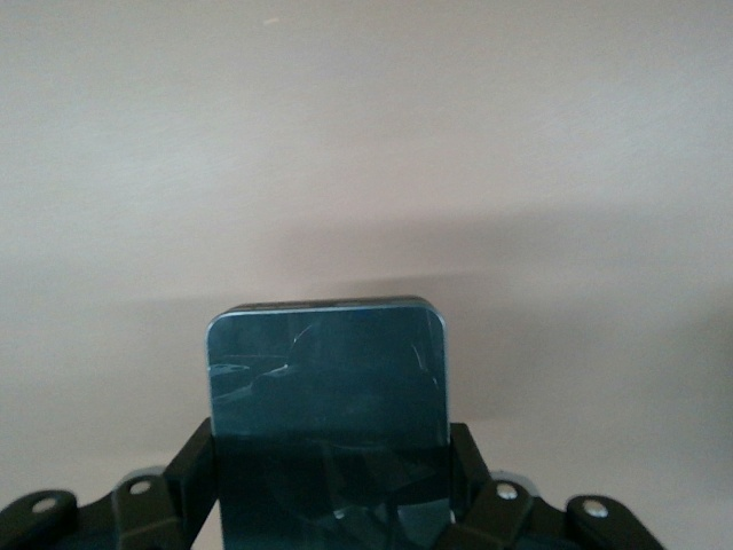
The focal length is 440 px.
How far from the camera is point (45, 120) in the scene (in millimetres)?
222

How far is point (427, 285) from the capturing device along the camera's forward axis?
247mm

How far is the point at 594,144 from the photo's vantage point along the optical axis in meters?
0.239

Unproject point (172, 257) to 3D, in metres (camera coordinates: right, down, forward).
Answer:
(-0.106, -0.010, 0.237)

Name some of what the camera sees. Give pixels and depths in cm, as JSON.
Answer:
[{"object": "black glossy phone", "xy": [326, 384], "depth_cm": 13.3}]

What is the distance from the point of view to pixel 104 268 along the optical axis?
0.773 ft

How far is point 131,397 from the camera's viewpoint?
24.8cm

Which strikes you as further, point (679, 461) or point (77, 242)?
point (679, 461)

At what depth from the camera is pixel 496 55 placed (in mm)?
229

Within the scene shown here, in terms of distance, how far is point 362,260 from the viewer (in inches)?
9.55

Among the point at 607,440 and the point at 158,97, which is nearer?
the point at 158,97

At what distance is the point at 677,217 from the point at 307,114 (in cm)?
21.4

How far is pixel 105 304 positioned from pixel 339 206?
0.137 m

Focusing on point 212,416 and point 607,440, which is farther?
point 607,440

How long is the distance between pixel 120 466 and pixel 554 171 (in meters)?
0.298

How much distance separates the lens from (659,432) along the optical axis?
0.271 metres

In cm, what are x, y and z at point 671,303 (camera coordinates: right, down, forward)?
(17.7, 1.5, 25.7)

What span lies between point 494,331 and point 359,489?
14.5 cm
